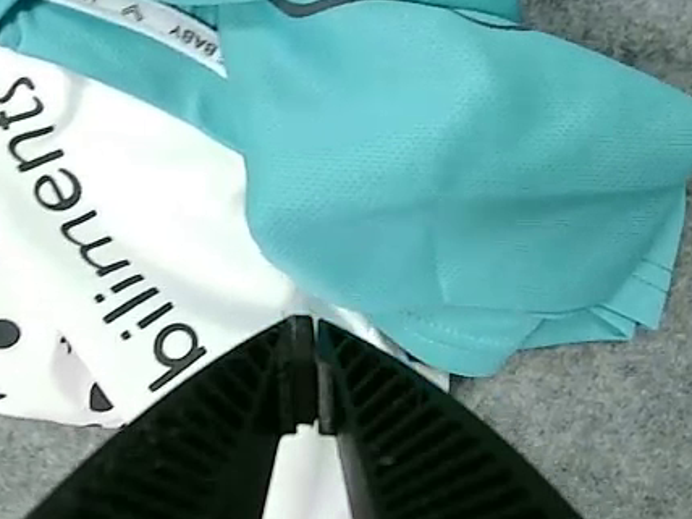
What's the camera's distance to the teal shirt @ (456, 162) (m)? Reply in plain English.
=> Approximately 0.176 m.
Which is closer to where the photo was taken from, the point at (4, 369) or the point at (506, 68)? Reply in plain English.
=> The point at (506, 68), it seems.
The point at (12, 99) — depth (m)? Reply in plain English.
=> The depth is 0.203 m.
